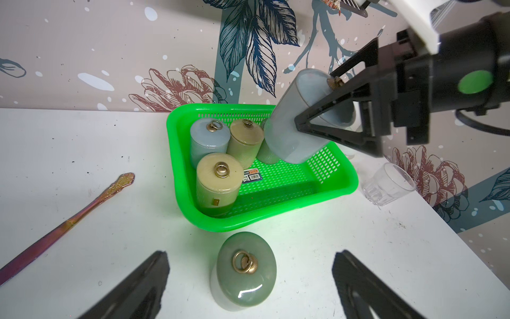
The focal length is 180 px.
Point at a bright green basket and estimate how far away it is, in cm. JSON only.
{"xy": [293, 186], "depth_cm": 44.6}
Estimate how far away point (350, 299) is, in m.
0.083
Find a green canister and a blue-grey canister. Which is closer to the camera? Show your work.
Green canister: at (243, 275), depth ≈ 21.2 cm
Blue-grey canister: at (209, 132), depth ≈ 34.8 cm
Compare the depths: 21.2 < 34.8
Closer: green canister
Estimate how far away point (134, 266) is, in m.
0.264
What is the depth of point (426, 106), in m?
0.123
